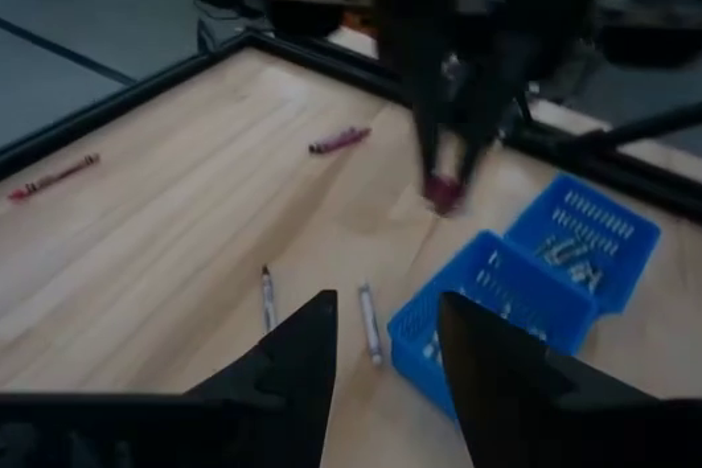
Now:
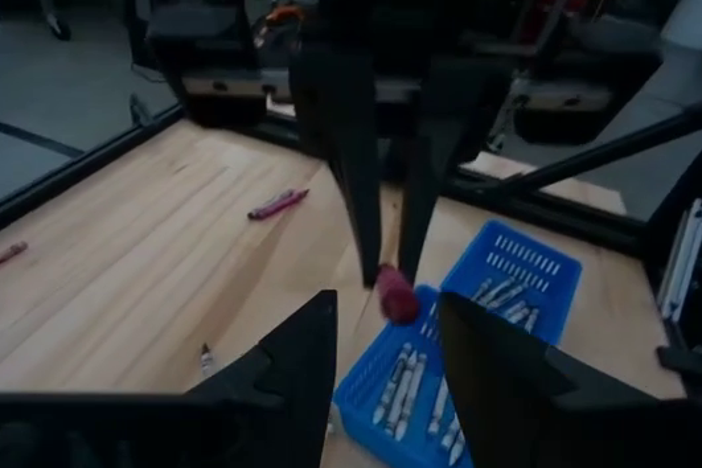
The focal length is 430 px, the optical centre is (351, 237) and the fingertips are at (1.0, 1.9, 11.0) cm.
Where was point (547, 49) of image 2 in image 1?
out of view
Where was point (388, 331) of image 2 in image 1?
[445, 271]
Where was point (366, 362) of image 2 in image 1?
[423, 297]
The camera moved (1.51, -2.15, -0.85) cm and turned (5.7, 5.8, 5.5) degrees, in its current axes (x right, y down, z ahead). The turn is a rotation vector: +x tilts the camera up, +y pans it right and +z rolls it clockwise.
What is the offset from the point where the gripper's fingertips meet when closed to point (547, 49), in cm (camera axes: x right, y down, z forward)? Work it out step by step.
Match in image 1: out of view, so can't triangulate
Estimated depth ≈ 16.0 cm
Right of the camera = (x - centre x) × depth / focal length = (547 - 351) × 16.0 / 430 = 7.3 cm
Down from the camera = (y - centre y) × depth / focal length = (49 - 237) × 16.0 / 430 = -7.0 cm
From the fingertips = (right, down, depth) - fingertips = (7.3, -7.0, 16.0) - (1.0, 1.9, 11.0) = (6.3, -8.9, 5.0) cm
Between the fingers? no
